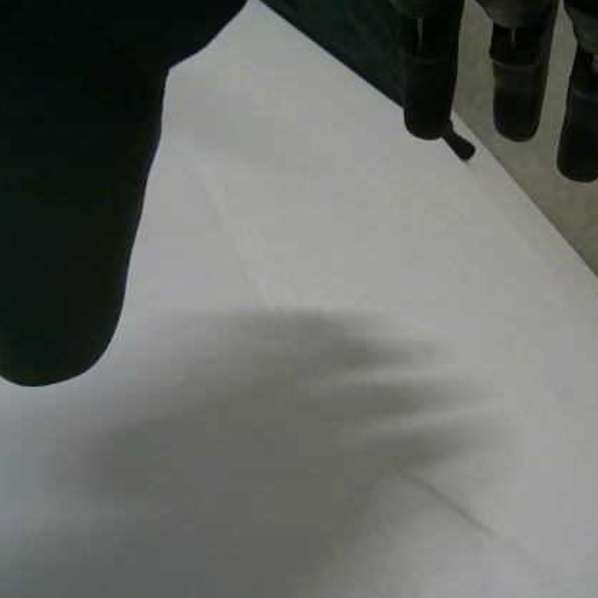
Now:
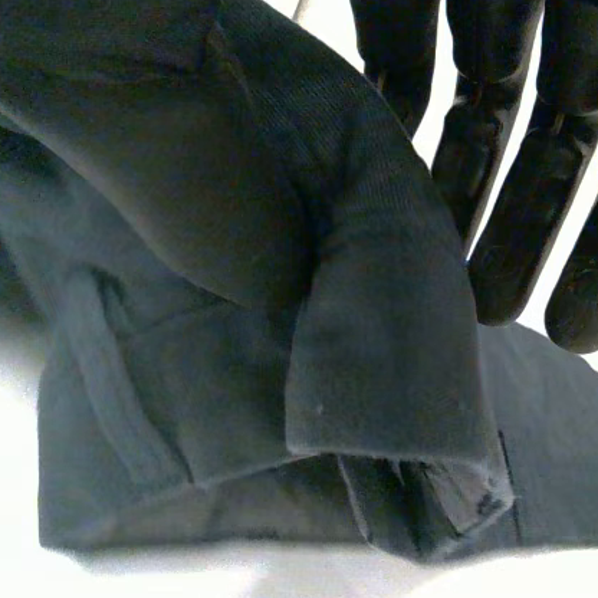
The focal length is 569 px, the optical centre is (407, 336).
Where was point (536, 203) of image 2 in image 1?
moved
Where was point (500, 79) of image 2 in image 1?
moved
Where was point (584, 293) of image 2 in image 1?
moved
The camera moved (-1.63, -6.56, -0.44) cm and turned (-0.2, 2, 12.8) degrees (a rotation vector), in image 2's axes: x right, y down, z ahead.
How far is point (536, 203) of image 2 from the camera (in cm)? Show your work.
Same point in image 1: it moved, so can't triangulate
Depth: about 12.2 cm
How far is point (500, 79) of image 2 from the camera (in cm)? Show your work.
Same point in image 1: it moved, so can't triangulate
Depth: about 12.4 cm
